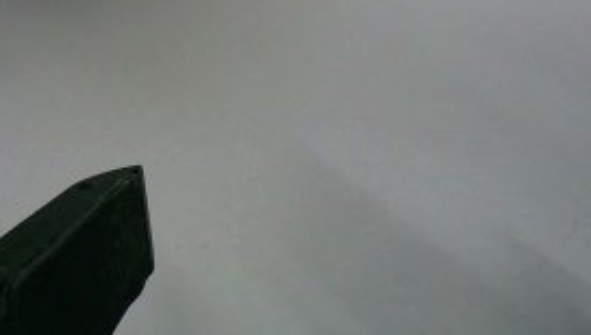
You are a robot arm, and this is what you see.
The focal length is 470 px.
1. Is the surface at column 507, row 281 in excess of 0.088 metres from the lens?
yes
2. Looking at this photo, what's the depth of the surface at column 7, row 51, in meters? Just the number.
0.235
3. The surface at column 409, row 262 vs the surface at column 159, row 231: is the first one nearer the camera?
yes
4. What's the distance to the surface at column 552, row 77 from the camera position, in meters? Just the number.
0.145
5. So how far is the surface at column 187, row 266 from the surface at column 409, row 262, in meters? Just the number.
0.067
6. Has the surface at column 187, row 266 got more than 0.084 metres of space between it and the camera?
yes
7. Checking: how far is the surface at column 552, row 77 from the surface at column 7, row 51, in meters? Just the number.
0.239
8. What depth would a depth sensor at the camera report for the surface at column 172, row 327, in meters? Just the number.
0.139
